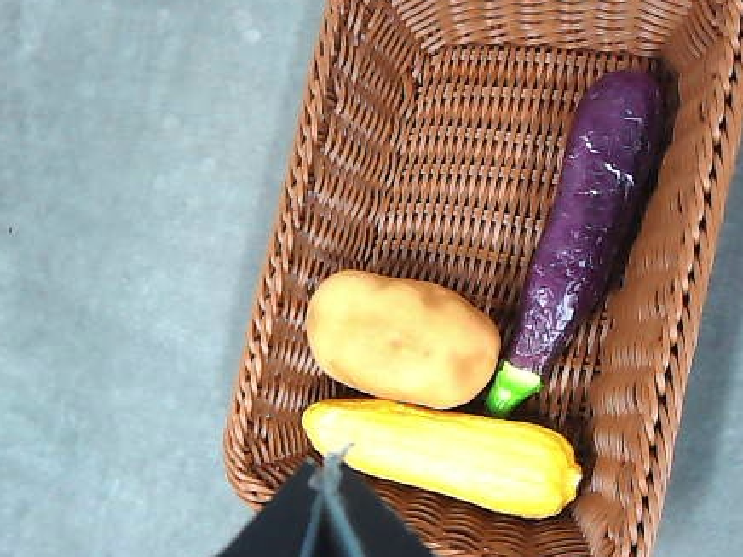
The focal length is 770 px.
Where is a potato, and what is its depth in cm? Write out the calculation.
Location: (401, 341)
Opposite edges: (306, 322), (499, 357)
Size in pixels = sqrt((499 - 306)**2 + (357 - 322)**2) = 196 px
Actual size ~ 9.0 cm
Depth = focal length * actual size / size in pixels = 770 * 9.0 / 196 = 35.4 cm
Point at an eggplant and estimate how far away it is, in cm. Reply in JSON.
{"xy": [585, 234], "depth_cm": 34.0}
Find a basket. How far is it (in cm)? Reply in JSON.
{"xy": [500, 249], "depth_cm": 38.8}
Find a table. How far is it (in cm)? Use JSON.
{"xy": [16, 230], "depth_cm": 50.3}
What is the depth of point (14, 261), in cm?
50.1
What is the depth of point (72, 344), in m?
0.478
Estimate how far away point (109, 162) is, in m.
0.485
